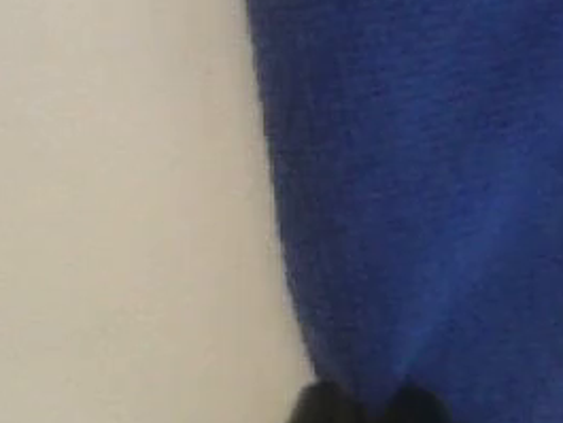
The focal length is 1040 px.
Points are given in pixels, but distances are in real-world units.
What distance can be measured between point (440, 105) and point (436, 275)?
0.77 inches

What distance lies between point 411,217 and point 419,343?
0.01 m

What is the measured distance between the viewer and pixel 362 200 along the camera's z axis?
11.7 centimetres

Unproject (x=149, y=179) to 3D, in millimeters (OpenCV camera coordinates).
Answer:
(-15, -4, 118)

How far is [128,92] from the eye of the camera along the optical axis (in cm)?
11.6

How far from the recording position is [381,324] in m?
0.12

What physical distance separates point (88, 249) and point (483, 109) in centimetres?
4.7

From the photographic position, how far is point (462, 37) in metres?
0.12

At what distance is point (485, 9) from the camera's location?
0.377ft

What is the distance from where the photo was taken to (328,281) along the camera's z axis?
0.12 m

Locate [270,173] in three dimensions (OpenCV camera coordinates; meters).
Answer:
(-0.001, -0.004, 0.119)

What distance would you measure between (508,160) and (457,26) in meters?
0.02

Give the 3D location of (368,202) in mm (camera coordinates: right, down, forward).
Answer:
(10, -1, 117)

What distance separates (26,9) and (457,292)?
57 millimetres

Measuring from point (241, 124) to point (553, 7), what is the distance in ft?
0.12

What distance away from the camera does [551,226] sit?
0.12 meters

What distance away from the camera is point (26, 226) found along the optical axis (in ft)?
0.38

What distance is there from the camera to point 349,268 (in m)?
0.12
